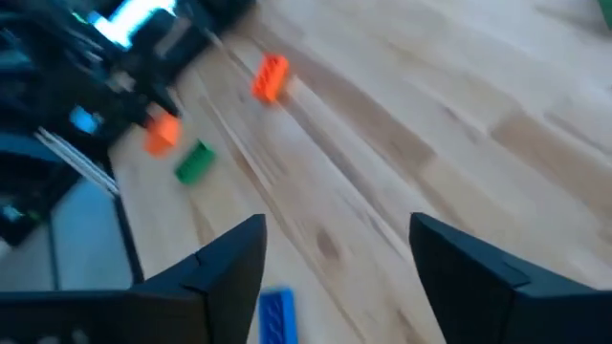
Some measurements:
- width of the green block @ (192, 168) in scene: 34 mm
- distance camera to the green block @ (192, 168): 449 mm
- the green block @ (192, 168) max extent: 62 mm
